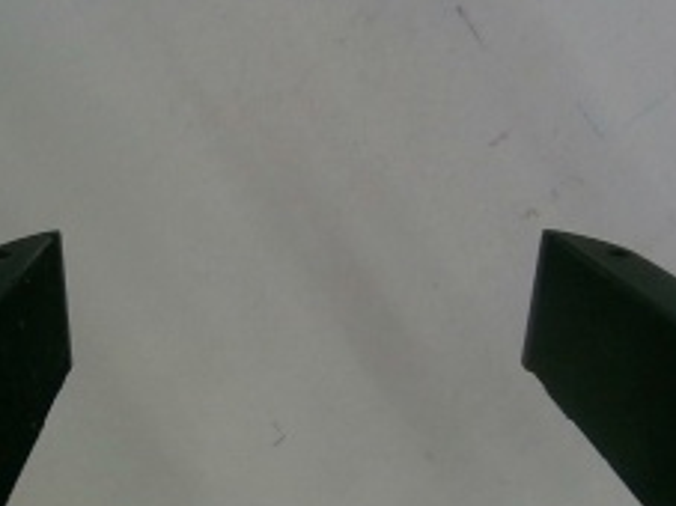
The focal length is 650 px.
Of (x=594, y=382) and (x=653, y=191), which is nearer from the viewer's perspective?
(x=594, y=382)

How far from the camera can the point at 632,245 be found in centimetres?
23.4

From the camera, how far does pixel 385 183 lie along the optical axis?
0.222 meters

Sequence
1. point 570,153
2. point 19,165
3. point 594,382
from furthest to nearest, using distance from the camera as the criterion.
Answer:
point 570,153 → point 19,165 → point 594,382

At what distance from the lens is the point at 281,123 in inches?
8.48

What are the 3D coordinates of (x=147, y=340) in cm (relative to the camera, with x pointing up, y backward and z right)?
(-3.1, -21.8, -6.6)

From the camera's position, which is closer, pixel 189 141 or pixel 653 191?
pixel 189 141

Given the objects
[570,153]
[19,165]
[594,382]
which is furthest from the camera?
[570,153]

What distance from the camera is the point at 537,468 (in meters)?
0.240

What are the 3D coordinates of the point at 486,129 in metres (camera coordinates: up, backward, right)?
(0.041, -0.224, 0.048)

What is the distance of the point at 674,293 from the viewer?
0.088 meters

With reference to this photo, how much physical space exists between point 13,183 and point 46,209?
0.048 ft

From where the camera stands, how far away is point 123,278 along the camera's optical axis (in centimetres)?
21.5

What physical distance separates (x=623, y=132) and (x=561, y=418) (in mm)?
99

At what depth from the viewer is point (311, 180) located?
21.9 centimetres

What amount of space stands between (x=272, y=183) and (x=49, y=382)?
13.6 cm

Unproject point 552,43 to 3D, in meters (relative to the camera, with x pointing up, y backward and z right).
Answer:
(0.069, -0.223, 0.069)

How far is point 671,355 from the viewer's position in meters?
0.082

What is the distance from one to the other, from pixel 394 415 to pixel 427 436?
0.045ft

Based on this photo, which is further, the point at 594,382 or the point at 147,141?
the point at 147,141

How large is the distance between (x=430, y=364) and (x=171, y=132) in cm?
11.9

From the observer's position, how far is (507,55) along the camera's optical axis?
222 mm

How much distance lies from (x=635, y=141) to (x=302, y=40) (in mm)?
115
